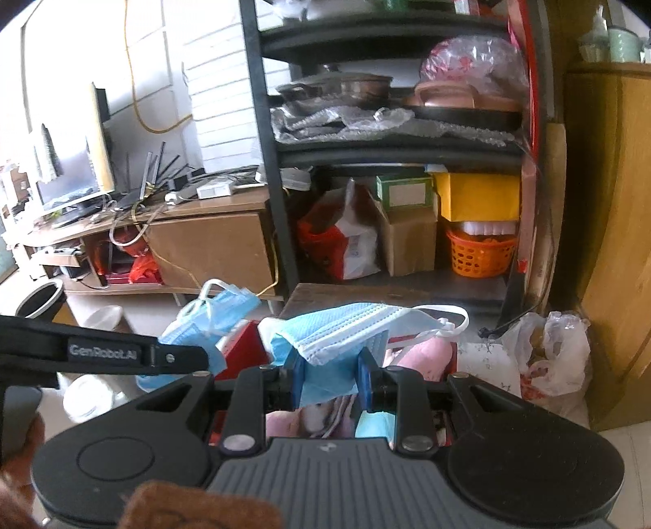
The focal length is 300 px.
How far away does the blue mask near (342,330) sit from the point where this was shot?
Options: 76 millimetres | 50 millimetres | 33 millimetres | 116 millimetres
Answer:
116 millimetres
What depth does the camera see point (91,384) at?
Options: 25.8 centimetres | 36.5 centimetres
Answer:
25.8 centimetres
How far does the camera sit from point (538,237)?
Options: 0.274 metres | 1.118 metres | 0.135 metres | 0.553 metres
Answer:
0.553 metres
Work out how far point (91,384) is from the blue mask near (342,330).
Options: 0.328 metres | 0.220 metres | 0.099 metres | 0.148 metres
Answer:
0.328 metres
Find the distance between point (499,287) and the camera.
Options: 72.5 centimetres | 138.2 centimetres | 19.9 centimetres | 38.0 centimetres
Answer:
72.5 centimetres
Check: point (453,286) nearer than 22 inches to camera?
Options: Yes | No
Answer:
No
